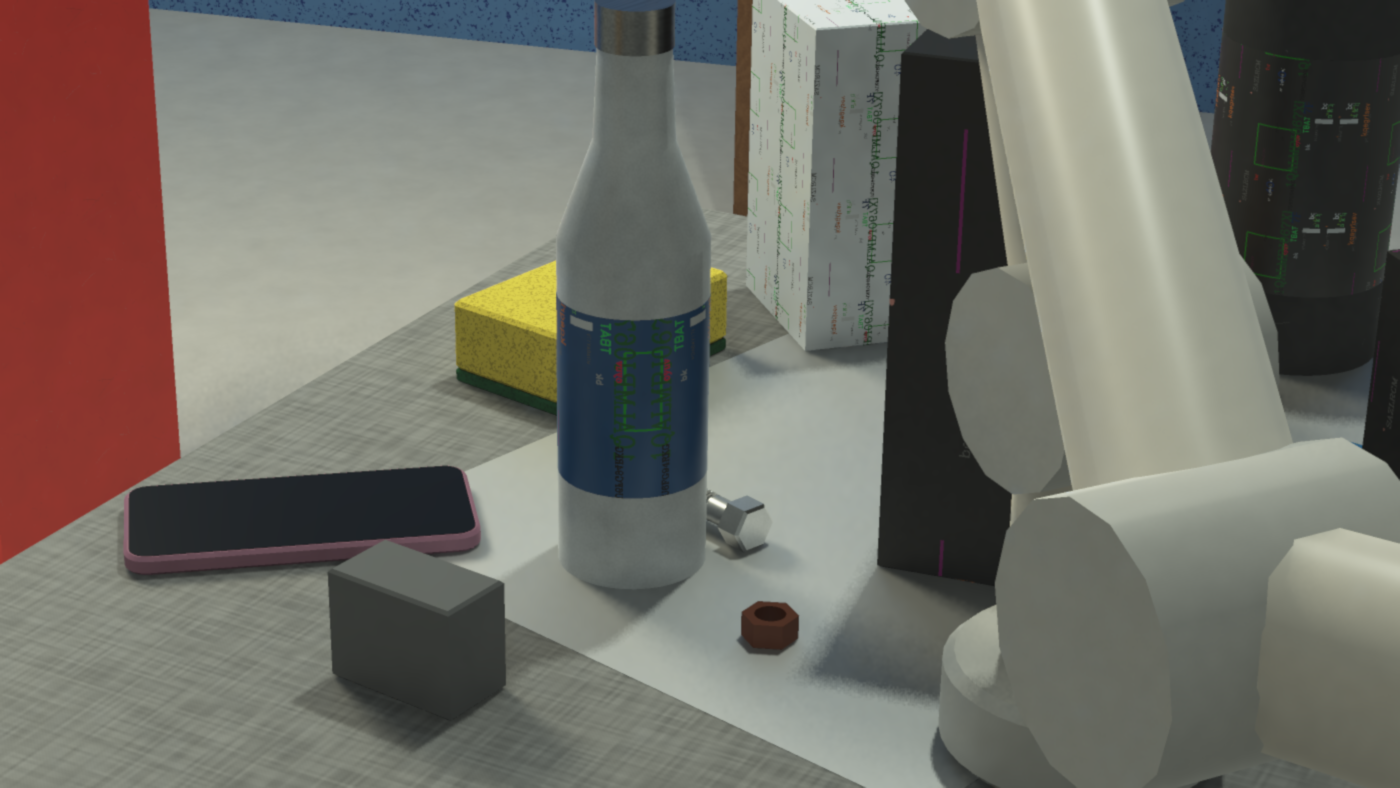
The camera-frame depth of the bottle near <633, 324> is 0.996 metres.
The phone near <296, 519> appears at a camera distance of 1.075 metres.
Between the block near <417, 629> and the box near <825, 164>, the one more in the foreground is the block.
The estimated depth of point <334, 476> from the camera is 1.113 metres.
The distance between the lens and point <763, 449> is 1.164 metres.
